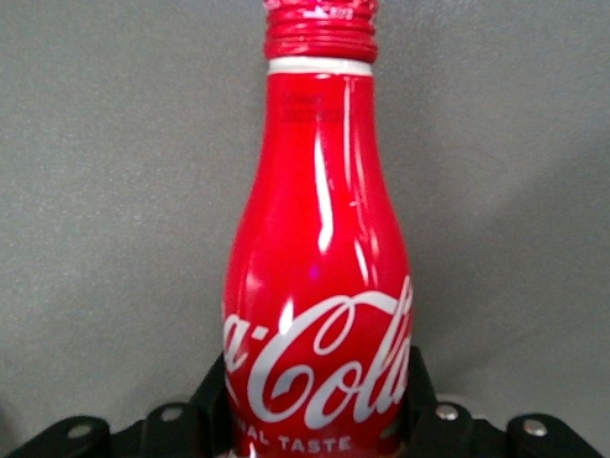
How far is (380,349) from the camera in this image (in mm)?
112

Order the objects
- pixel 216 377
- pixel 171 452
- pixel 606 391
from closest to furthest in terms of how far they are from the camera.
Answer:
pixel 171 452, pixel 216 377, pixel 606 391

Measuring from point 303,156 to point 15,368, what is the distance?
13.0cm

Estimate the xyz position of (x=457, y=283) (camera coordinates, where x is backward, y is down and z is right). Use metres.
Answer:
(-0.151, 0.018, 0.049)

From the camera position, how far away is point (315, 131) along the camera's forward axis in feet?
0.351

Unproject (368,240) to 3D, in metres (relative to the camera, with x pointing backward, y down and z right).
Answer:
(-0.109, 0.003, 0.015)

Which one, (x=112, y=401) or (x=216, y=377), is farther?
(x=112, y=401)

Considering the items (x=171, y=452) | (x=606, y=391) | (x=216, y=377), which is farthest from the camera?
(x=606, y=391)

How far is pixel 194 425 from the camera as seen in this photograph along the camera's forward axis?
0.355 ft

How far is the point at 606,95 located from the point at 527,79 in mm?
25

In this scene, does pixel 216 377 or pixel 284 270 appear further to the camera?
pixel 216 377

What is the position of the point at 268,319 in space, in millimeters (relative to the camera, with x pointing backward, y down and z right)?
(-109, 20, -8)

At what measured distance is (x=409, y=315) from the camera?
0.119 meters

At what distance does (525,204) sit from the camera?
0.474ft

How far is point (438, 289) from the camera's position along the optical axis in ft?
0.500

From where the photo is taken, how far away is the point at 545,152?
0.141 m

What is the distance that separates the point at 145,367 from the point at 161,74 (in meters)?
0.095

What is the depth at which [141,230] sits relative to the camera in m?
0.155

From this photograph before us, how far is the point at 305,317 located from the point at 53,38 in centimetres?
11.4

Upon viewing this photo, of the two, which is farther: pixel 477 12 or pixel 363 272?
pixel 477 12

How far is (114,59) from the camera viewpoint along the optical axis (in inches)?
5.71

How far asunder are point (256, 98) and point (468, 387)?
117 millimetres

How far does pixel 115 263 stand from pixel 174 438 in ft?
0.242
